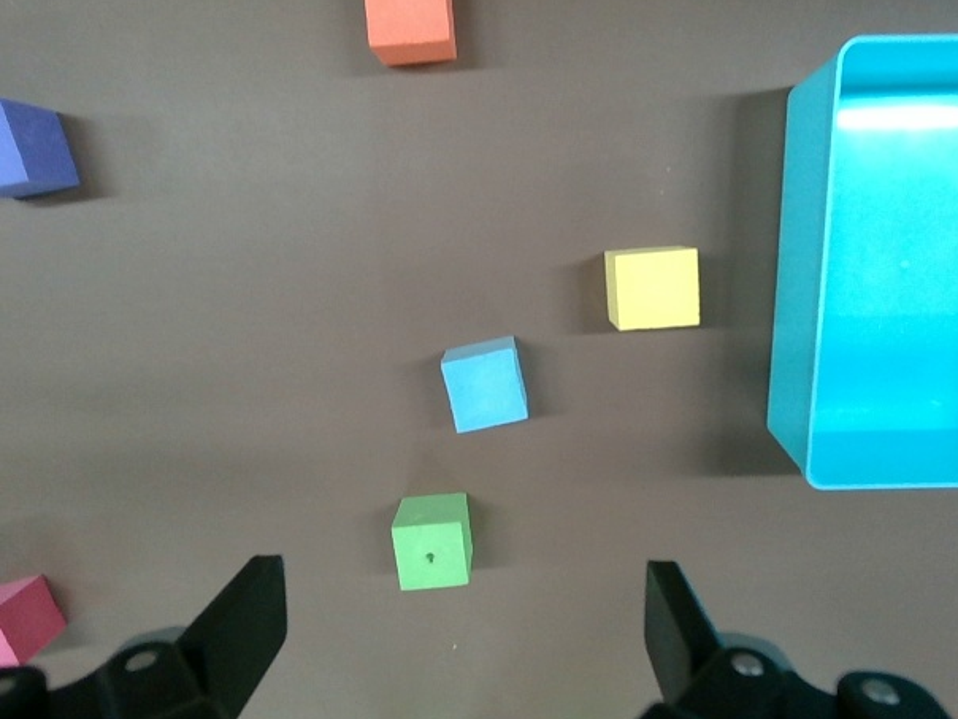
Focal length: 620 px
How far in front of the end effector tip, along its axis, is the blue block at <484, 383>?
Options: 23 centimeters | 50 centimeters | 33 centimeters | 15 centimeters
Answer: 33 centimeters
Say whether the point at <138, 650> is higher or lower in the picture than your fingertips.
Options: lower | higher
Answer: lower
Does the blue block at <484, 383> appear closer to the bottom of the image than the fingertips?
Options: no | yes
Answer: no
